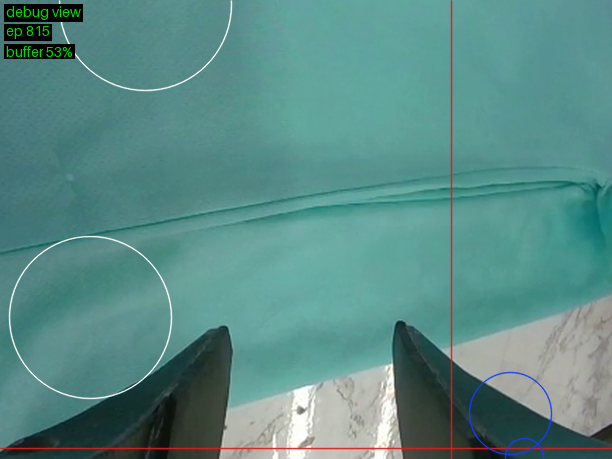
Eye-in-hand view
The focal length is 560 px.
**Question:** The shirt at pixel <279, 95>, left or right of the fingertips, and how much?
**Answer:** 1.2 cm to the left

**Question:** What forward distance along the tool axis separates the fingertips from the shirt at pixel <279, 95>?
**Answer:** 10.9 cm

